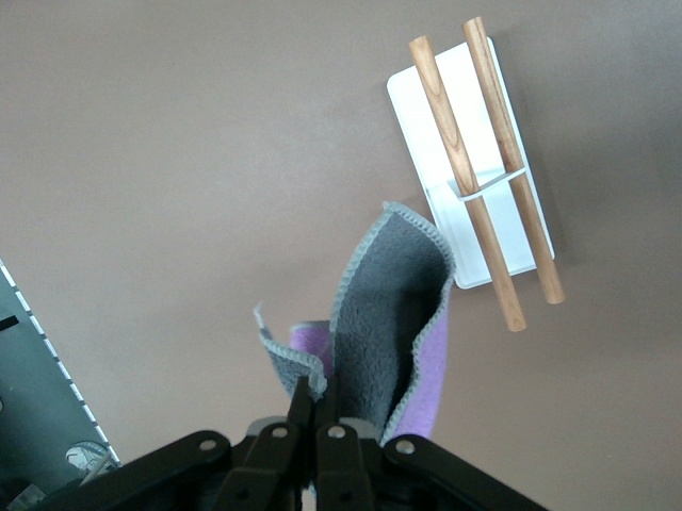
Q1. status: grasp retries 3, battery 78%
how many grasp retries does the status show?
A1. 3 retries

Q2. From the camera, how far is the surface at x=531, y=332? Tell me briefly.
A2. 0.47 m or so.

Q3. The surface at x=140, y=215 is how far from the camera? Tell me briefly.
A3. It's about 0.52 m away.

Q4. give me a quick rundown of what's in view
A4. A black gripper at the bottom edge is at a folded grey and purple cloth. Beyond it, a white plate with two wooden rods rests on a plain brownish surface. A dark green-grey area with a dashed white edge shows at the lower left.

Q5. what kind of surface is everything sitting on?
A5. It's a plain, smooth brownish-grey surface.

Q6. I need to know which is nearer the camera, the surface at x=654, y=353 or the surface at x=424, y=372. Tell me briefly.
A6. Looks like the surface at x=424, y=372.

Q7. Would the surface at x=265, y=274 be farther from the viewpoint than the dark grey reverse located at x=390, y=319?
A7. Yes

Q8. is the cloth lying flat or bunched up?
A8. Bunched up and folded

